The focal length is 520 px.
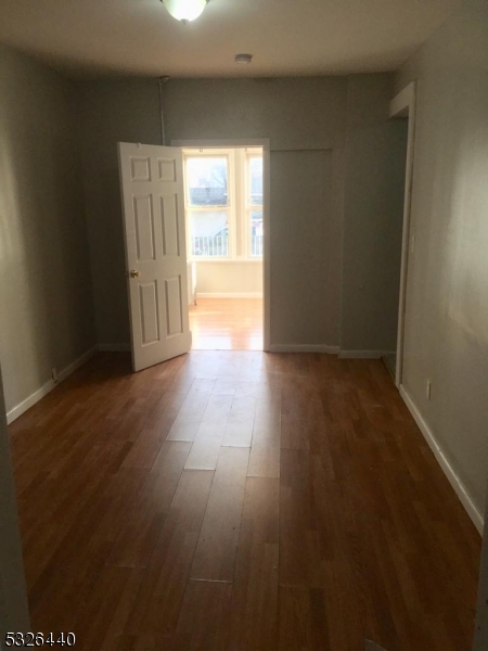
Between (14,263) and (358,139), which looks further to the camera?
(358,139)

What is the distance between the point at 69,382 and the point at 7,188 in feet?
5.65

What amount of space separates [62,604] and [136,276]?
3.01 metres

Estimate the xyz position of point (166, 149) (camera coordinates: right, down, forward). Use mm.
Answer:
(-709, -1611, 4746)

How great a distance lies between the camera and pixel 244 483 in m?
2.90

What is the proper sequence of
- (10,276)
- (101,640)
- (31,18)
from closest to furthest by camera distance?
(101,640)
(31,18)
(10,276)

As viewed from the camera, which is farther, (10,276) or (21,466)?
(10,276)

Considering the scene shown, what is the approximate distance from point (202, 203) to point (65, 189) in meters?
3.78

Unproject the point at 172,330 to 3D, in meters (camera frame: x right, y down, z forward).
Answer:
(-0.70, 0.05, 5.14)

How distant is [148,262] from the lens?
473 centimetres

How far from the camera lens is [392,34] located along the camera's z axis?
340cm

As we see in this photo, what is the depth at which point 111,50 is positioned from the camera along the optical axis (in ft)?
12.4

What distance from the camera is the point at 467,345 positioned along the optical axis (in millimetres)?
2633

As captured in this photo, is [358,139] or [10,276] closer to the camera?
[10,276]

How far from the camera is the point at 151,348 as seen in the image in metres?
4.91

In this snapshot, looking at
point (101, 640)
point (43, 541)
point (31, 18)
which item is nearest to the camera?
point (101, 640)

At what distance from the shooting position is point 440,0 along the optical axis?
9.09ft

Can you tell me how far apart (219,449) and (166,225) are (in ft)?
7.90

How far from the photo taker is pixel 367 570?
2.21 m

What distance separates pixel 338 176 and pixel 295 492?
3161 millimetres

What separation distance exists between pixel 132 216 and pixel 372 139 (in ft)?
7.40

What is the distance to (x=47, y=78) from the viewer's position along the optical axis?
429cm

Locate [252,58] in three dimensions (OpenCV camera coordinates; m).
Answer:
(0.06, -2.05, 3.98)
